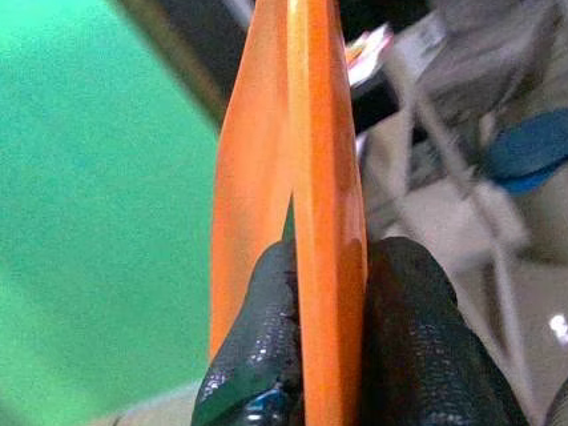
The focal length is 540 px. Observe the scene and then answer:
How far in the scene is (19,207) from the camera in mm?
396

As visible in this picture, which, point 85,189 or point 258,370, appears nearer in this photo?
point 258,370

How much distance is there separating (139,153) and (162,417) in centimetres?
22.3

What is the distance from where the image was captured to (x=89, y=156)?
1.159 feet

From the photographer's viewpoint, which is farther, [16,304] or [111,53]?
[16,304]

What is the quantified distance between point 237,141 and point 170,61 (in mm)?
158

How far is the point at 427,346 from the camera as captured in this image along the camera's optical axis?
0.064m

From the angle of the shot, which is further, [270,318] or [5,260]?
[5,260]

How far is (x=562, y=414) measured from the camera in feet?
1.669

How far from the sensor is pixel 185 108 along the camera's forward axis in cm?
32.0

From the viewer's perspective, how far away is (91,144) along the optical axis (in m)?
0.347

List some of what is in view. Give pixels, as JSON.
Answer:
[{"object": "plate", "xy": [317, 232]}]

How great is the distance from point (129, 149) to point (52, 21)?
0.083 m

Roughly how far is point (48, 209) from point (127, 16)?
5.99 inches

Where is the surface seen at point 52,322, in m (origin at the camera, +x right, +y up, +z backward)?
(-0.193, -0.092, -0.458)

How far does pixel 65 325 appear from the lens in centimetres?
45.4

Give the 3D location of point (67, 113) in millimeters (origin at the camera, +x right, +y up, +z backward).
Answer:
(-134, 61, -340)

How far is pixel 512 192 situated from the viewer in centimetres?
107.8
